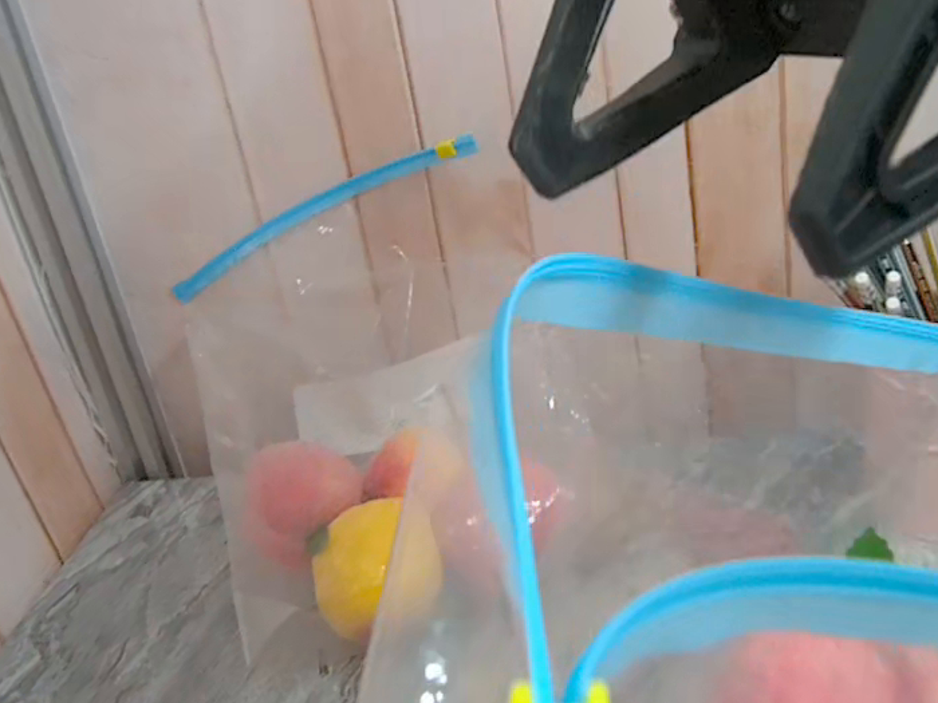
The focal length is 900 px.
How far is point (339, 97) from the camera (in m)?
0.60
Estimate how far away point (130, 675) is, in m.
0.52
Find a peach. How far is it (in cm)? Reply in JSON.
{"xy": [300, 481], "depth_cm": 51.7}
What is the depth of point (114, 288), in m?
0.63
